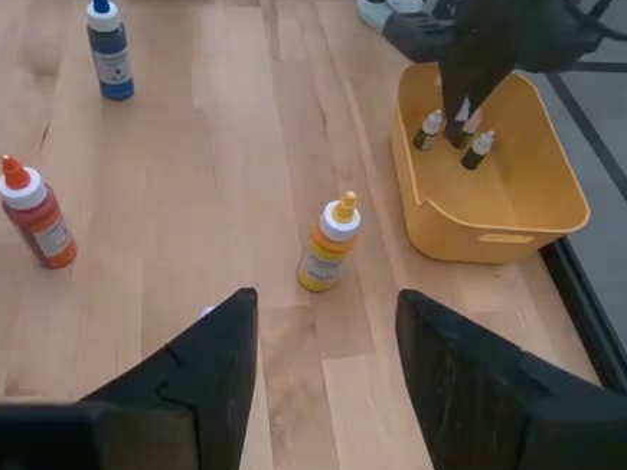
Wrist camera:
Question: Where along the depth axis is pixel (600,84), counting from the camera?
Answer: 2186mm

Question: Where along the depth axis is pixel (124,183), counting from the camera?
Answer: 429mm

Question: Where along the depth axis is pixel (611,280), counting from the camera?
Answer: 1564mm

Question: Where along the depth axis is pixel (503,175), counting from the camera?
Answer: 507mm

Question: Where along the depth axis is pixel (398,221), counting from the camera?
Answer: 468mm

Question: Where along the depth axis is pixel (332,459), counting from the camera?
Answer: 338mm

